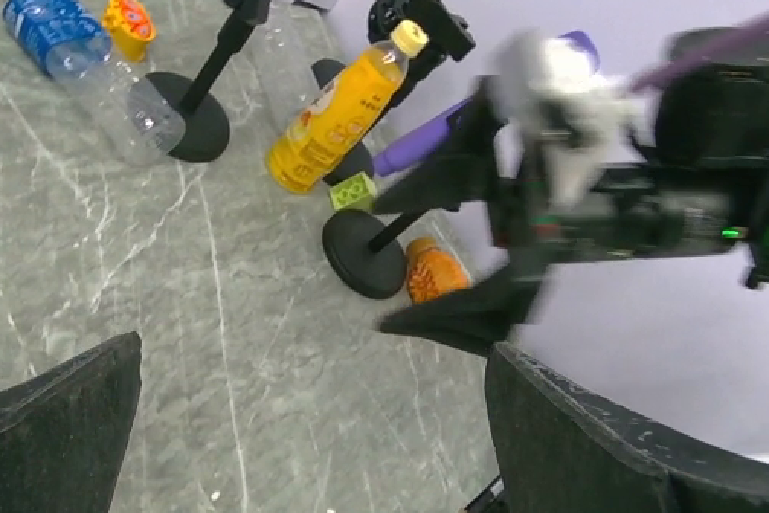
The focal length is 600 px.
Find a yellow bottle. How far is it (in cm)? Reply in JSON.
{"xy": [330, 127], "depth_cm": 60.5}
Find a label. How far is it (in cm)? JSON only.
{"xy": [45, 16], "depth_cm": 52.0}
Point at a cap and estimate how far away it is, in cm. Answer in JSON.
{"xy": [408, 35], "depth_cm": 54.5}
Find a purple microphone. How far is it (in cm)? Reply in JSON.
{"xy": [394, 162], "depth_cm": 61.3}
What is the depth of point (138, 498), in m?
0.414
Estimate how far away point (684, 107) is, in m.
0.287
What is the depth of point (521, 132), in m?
0.272
